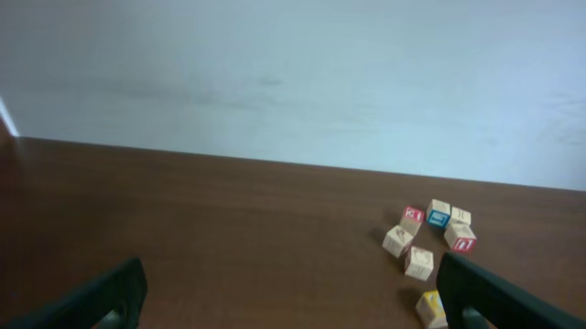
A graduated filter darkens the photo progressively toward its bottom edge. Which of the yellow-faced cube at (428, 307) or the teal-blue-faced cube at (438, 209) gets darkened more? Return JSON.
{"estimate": "the yellow-faced cube"}
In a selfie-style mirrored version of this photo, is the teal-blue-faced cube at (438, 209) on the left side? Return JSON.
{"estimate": "yes"}
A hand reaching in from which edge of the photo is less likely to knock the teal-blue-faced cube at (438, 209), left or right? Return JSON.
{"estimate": "left"}
